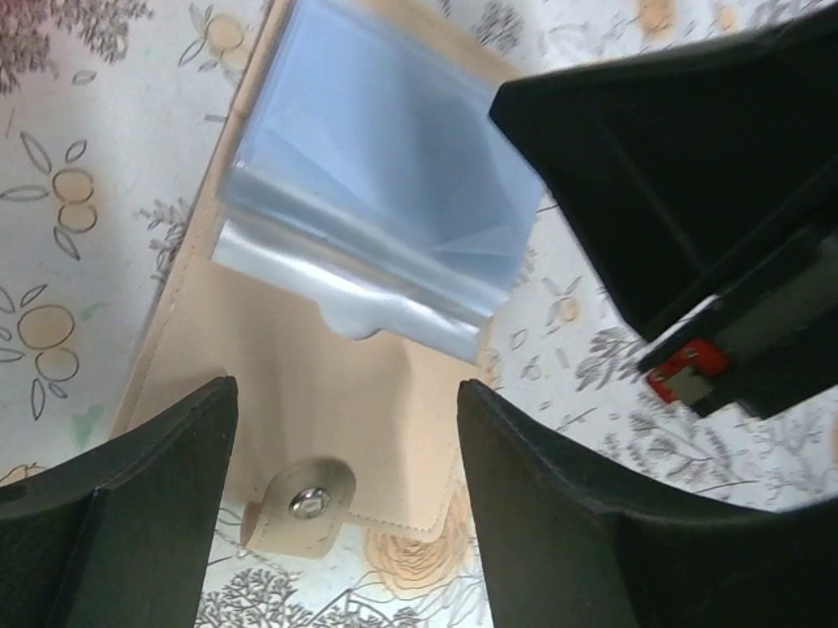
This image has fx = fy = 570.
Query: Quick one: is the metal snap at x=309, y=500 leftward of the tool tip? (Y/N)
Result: Y.
